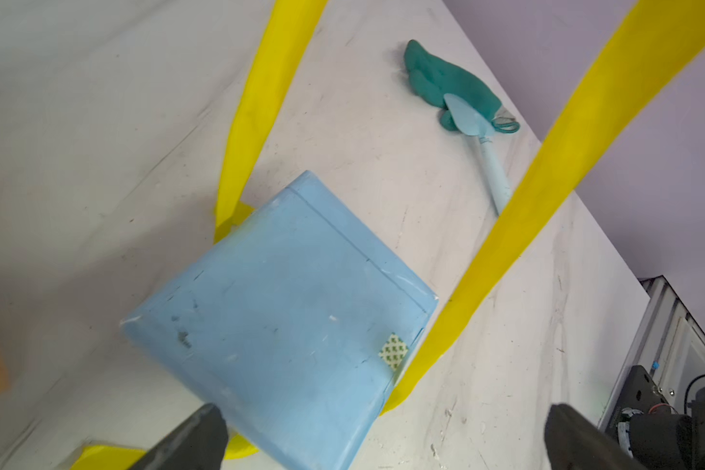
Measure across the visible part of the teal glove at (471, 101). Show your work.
Actual size: about 20.4 cm
Endpoints: (404, 61), (518, 129)
Size in pixels = sqrt((518 - 404)^2 + (129 - 61)^2) = 133 px
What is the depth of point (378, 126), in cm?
39.7
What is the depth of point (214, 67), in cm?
32.2
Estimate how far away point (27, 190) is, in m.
0.22
